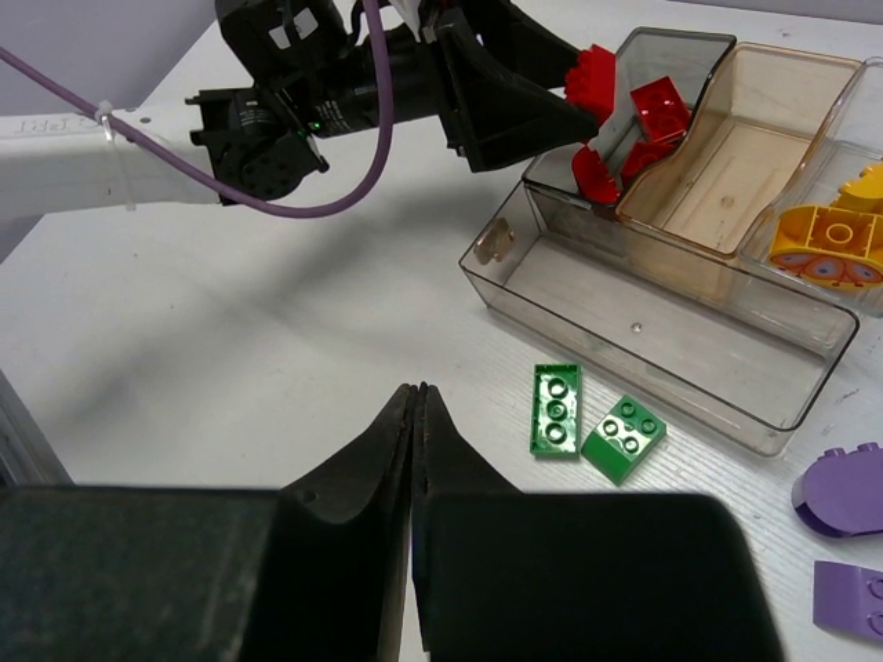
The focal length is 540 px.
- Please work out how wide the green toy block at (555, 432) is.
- 31 millimetres
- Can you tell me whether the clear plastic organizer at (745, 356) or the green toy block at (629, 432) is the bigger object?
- the clear plastic organizer
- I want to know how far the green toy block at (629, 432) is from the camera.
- 340 millimetres
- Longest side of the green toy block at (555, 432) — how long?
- 64 millimetres
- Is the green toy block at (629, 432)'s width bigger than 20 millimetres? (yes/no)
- yes
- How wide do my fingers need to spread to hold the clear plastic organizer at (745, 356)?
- 96 millimetres
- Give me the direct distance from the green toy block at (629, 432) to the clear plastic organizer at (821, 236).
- 166 millimetres
